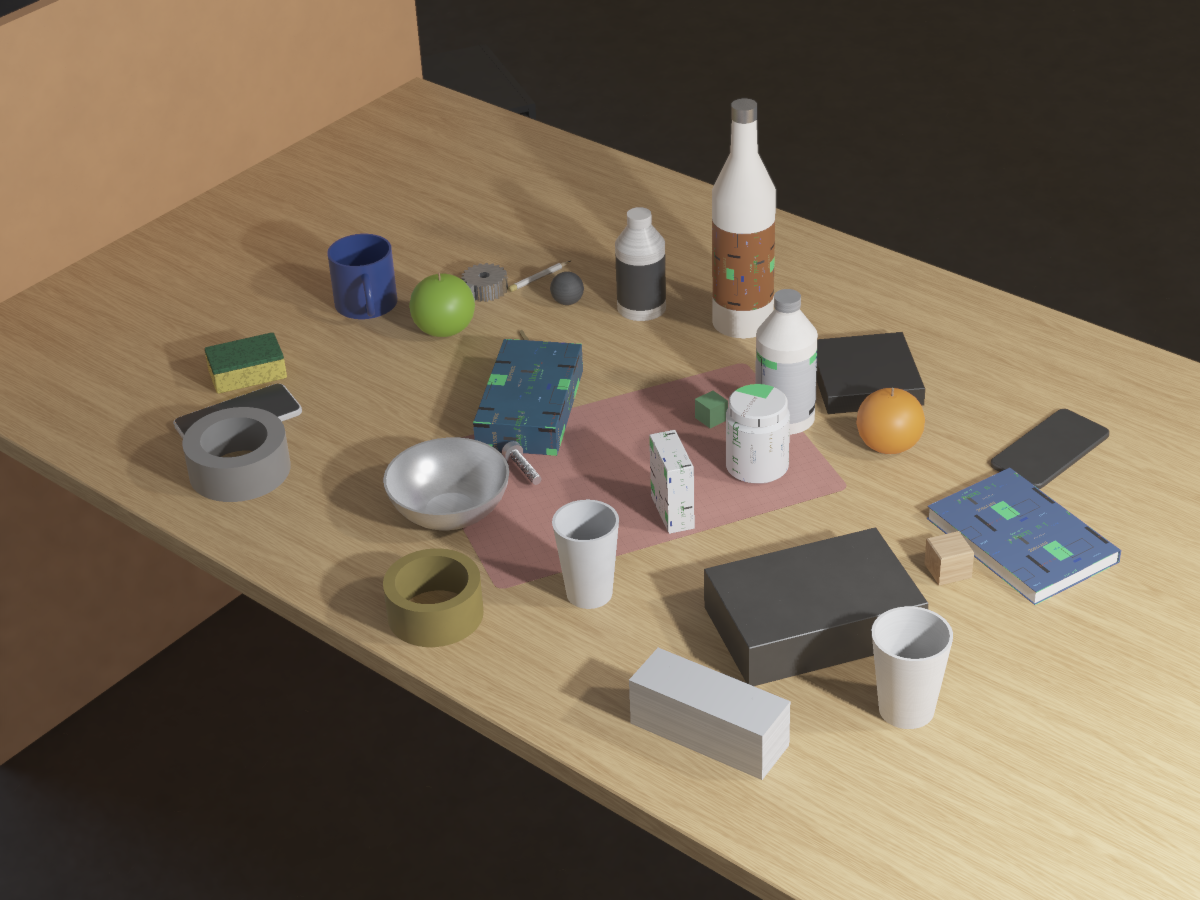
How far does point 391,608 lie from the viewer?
205.4 cm

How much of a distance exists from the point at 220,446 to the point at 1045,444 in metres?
0.944

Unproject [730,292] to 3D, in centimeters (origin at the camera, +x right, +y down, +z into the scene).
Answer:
(15.9, -19.2, 244.9)

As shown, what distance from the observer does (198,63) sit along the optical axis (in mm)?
2731

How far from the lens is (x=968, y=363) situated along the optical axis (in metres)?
2.424

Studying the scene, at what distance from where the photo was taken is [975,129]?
4.333 meters

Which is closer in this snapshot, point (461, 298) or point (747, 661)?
point (747, 661)

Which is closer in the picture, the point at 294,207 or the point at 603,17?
the point at 294,207

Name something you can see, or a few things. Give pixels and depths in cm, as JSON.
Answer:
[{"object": "cube", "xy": [949, 558], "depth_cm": 208.4}, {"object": "book", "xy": [1024, 535], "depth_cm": 213.6}]

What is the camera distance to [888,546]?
6.808 ft

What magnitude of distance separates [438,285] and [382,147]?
51.2cm

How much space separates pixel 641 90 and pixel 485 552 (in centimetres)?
254.4

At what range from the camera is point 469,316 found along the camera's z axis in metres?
2.488

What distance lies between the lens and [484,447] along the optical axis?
2247mm

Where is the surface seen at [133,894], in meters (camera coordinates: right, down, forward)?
(-0.631, 0.602, 2.723)

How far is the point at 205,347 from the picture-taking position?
8.045 ft

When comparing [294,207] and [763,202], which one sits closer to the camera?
[763,202]

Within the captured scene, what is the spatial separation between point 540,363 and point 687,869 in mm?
772
